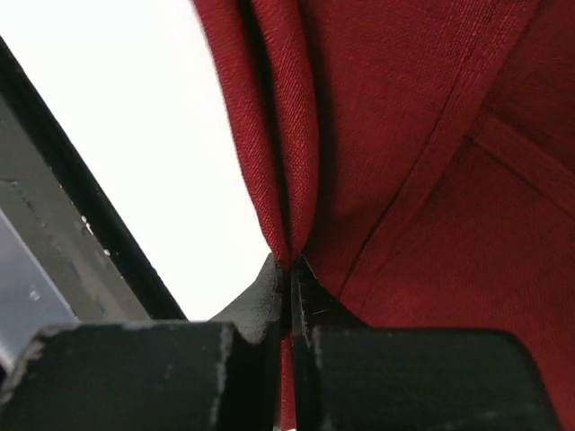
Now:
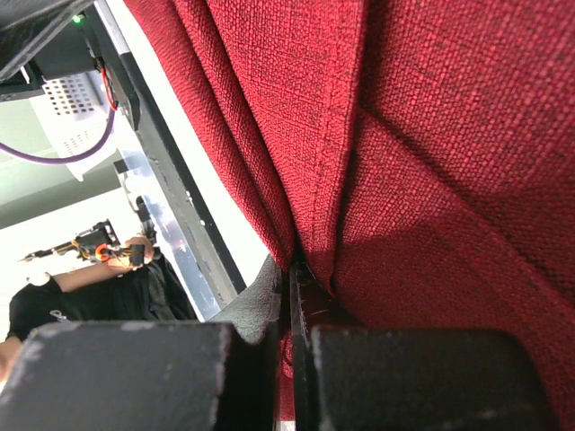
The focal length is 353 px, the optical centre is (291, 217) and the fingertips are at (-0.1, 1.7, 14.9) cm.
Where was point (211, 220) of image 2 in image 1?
[125, 247]
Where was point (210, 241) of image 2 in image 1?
[118, 273]
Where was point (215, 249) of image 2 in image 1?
[125, 281]
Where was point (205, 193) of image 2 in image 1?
[130, 215]
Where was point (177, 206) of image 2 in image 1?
[50, 239]
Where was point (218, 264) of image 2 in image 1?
[126, 299]
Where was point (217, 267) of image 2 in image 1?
[122, 303]
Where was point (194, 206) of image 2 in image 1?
[94, 234]
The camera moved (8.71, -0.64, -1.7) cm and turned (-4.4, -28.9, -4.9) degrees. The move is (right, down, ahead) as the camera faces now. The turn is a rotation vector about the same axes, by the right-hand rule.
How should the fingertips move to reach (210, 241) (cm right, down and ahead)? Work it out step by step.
Match in image 1: (118, 273)
Lens distortion: small
Without the rotation = (118, 273) rotated by (4.4, 28.9, 4.9) degrees = (306, 235)
Parallax in x = 306 - 210 = 96 px
Pixels from centre = 306 - 291 = 15 px
Depth = (focal length · move right - pixels from centre · move ahead) / parallax = (353 · 8.71 - 15 · (-1.7)) / 96 = (3074.63 - (-25.5)) / 96 = 3100.13 / 96 = 32.3 cm
Right of the camera = (x - centre x) · depth / focal length = (210 - 291) · 32.3 / 353 = -7.4 cm
Down from the camera = (y - centre y) · depth / focal length = (241 - 217) · 32.3 / 353 = 2.2 cm
Offset = (right, down, depth) - fingertips = (-7.4, 2.2, 32.3) - (-0.1, 1.7, 14.9) = (-7.3, 0.5, 17.4) cm
Between the fingers? no
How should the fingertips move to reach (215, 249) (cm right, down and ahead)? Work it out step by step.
Match in image 1: (125, 281)
Lens distortion: small
Without the rotation = (125, 281) rotated by (4.4, 28.9, 4.9) degrees = (311, 242)
Parallax in x = 311 - 215 = 96 px
Pixels from centre = 311 - 291 = 20 px
Depth = (focal length · move right - pixels from centre · move ahead) / parallax = (353 · 8.71 - 20 · (-1.7)) / 96 = (3074.63 - (-34)) / 96 = 3108.63 / 96 = 32.4 cm
Right of the camera = (x - centre x) · depth / focal length = (215 - 291) · 32.4 / 353 = -7.0 cm
Down from the camera = (y - centre y) · depth / focal length = (249 - 217) · 32.4 / 353 = 2.9 cm
Offset = (right, down, depth) - fingertips = (-7.0, 2.9, 32.4) - (-0.1, 1.7, 14.9) = (-6.9, 1.2, 17.5) cm
Between the fingers? no
